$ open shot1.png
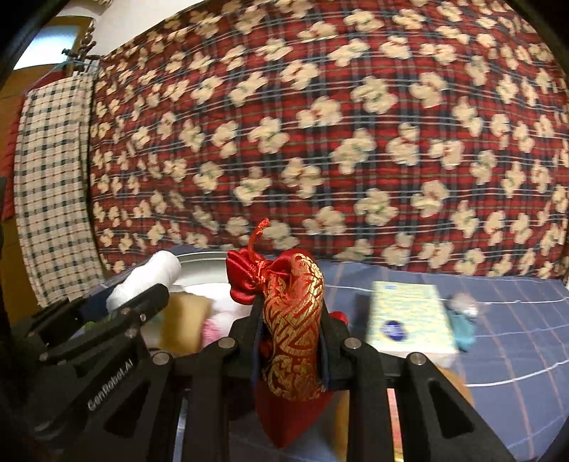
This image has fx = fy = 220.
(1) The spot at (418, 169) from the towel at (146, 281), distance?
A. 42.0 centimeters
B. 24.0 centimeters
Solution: A
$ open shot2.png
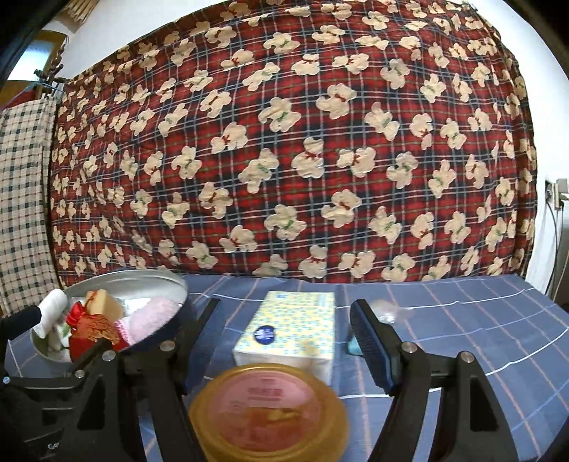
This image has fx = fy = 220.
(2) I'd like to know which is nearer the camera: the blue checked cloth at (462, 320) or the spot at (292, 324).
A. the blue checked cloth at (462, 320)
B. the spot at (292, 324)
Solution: B
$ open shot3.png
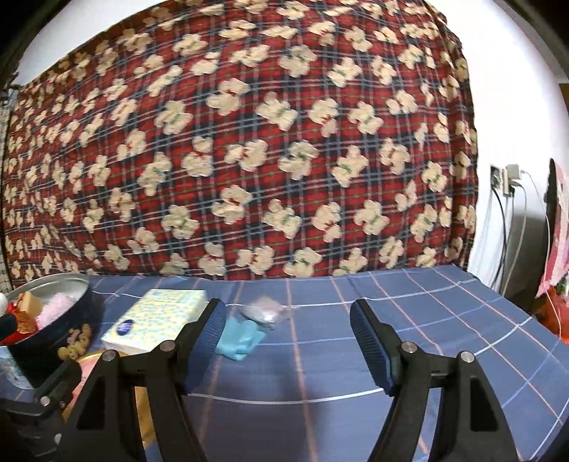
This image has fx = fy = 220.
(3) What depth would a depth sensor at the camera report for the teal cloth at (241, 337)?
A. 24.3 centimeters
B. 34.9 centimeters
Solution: A
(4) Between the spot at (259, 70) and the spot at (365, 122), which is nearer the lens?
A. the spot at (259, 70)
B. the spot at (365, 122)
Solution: A
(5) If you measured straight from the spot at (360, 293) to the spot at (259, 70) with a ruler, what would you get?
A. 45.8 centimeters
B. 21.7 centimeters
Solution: A
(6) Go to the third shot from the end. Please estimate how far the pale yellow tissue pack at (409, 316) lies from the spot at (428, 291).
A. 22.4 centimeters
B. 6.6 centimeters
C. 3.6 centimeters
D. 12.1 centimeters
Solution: B
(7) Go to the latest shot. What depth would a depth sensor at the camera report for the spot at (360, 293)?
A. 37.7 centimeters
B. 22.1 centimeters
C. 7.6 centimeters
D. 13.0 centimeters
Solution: A
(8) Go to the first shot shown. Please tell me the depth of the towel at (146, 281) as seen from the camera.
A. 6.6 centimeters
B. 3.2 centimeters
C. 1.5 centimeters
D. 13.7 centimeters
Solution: D
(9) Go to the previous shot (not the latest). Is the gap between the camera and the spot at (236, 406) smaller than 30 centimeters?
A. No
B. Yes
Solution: B
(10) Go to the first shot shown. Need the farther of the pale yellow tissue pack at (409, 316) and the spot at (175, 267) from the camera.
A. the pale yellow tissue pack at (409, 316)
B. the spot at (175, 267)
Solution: A
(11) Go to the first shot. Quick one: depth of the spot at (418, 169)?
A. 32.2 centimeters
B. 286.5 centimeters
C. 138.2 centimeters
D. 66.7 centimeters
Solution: A
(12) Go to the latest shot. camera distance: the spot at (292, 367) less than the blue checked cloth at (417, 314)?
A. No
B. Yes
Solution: B
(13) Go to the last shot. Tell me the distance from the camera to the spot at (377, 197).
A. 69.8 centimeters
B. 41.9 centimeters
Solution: B
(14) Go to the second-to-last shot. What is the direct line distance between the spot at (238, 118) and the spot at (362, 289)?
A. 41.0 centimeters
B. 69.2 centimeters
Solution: A
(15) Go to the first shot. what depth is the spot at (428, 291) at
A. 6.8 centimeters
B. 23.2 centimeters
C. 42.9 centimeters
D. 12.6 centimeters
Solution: B
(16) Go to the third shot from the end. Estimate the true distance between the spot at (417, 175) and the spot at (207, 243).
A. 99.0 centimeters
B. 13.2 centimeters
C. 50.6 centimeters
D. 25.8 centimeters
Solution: C
